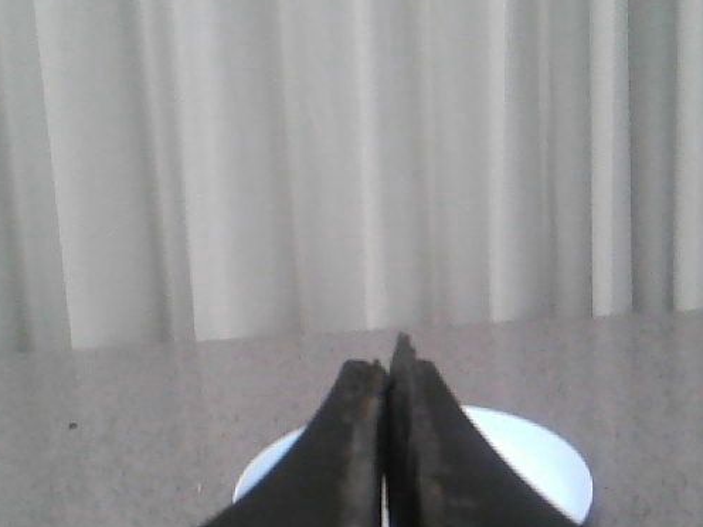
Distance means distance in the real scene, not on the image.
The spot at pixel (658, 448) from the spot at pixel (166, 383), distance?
16.0in

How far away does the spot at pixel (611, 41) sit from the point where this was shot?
26.7in

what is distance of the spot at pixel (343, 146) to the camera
28.3in

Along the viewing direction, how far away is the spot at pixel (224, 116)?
27.8in

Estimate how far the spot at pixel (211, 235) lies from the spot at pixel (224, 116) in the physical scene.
4.8in

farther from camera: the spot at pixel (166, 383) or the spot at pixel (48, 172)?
The spot at pixel (48, 172)

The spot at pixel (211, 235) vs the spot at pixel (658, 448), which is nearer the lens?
The spot at pixel (658, 448)

